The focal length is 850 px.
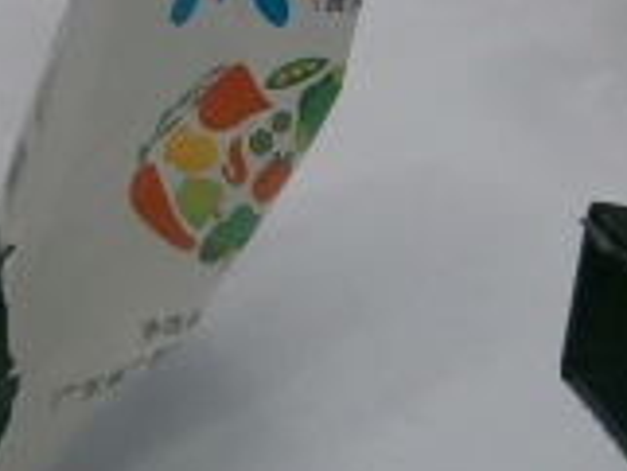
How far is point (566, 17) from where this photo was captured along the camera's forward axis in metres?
0.375

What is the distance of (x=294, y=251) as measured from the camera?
0.229 m

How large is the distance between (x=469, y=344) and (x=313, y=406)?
0.050 meters

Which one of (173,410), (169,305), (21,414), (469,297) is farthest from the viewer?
(469,297)

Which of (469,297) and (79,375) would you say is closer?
(79,375)

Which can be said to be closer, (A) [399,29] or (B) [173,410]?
(B) [173,410]

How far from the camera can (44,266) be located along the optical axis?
0.403ft

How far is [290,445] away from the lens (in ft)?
0.606

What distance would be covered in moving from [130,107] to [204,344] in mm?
86

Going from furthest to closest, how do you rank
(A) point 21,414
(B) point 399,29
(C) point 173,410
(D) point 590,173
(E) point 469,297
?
1. (B) point 399,29
2. (D) point 590,173
3. (E) point 469,297
4. (C) point 173,410
5. (A) point 21,414

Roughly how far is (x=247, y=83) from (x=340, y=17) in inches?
0.87

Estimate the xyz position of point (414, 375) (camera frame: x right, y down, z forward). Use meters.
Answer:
(0.024, 0.035, 0.210)

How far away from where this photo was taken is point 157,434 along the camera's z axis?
0.177 m

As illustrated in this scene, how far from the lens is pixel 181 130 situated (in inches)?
5.62

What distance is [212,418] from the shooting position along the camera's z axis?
0.184 meters

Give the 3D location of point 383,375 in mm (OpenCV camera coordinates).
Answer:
(17, 34, 207)

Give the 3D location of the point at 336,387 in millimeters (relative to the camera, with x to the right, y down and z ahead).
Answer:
(5, 36, 200)

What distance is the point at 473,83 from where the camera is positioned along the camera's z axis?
317 millimetres

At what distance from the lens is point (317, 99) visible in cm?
16.2

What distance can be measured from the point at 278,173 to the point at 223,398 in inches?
2.23

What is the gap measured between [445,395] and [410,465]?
0.024 metres

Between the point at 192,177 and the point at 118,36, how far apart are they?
0.141 ft

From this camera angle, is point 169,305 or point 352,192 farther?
point 352,192
